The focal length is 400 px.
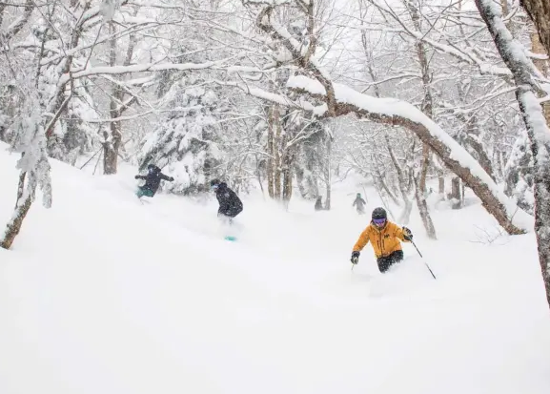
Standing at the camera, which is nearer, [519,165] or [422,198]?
[422,198]

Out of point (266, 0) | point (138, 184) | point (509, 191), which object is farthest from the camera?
point (509, 191)

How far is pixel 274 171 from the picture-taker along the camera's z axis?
1479cm

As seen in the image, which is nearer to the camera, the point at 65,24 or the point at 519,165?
the point at 65,24

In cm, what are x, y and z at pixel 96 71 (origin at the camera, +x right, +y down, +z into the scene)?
(-234, -166, 540)

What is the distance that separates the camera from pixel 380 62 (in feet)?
38.8

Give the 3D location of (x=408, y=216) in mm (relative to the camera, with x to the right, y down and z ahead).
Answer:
(4764, 678, 14196)

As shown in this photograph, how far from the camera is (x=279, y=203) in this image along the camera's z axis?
14.5 metres

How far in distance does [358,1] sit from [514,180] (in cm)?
1372

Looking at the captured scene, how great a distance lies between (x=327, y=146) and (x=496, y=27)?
16732 millimetres

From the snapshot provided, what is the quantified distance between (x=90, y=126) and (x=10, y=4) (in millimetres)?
11504

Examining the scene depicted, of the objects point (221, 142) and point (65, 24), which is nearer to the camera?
point (65, 24)

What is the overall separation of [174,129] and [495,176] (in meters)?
14.5

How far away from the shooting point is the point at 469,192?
3207 cm

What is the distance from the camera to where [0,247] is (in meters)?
2.96

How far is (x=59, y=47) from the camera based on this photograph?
6.22 meters

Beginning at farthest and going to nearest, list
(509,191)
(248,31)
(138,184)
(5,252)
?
1. (509,191)
2. (138,184)
3. (248,31)
4. (5,252)

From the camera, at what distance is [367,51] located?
956 cm

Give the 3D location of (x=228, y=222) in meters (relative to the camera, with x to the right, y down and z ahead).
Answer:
(-1.14, 0.63, 9.93)

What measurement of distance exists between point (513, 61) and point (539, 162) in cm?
68

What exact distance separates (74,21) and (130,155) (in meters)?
22.8

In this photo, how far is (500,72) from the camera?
6.16 meters

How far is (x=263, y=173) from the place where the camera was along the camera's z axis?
2268 cm
